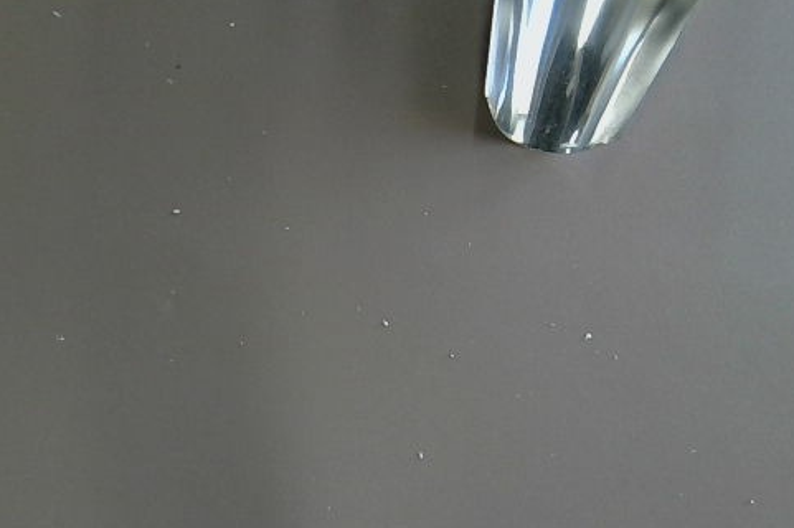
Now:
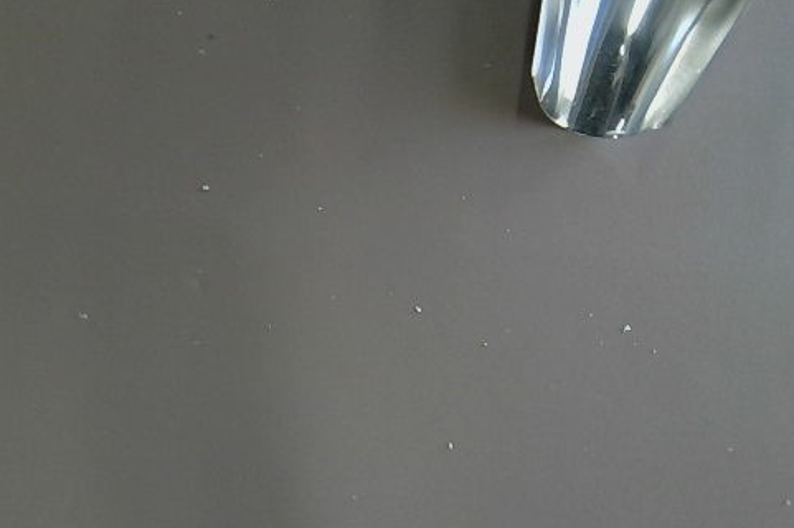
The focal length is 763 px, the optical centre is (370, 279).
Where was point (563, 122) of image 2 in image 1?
[518, 139]
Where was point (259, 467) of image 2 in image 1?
[235, 481]
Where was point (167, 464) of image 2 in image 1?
[145, 481]
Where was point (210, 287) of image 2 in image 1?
[183, 307]
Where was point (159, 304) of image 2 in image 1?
[133, 325]
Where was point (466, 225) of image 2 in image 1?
[429, 240]
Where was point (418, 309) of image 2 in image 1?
[386, 323]
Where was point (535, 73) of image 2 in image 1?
[488, 92]
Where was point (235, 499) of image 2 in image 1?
[212, 513]
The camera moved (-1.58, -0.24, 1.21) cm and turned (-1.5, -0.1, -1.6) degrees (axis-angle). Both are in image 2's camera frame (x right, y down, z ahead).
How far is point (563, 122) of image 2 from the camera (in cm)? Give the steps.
Same point in image 1: (518, 139)
Lens distortion: small
With the camera's turn undone = (518, 139) rotated by (1.5, 0.1, 1.6) degrees = (524, 122)
Disparity in x = 524 - 563 = -39 px
Pixels from centre = 524 - 370 = 154 px
Depth = (focal length * move right - pixels from centre * move ahead) / disparity = (763 * (-1.58) - 154 * 1.21) / (-39) = (-1205.54 - 186.34) / (-39) = -1391.88 / (-39) = 35.7 cm
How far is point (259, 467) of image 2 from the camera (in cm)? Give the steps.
Same point in image 1: (235, 481)
Lens distortion: small
With the camera's turn undone = (235, 481) rotated by (1.5, 0.1, 1.6) degrees = (232, 456)
Disparity in x = 232 - 259 = -27 px
Pixels from centre = 232 - 370 = -138 px
Depth = (focal length * move right - pixels from centre * move ahead) / disparity = (763 * (-1.58) - (-138) * 1.21) / (-27) = (-1205.54 - (-166.98)) / (-27) = -1038.56 / (-27) = 38.5 cm
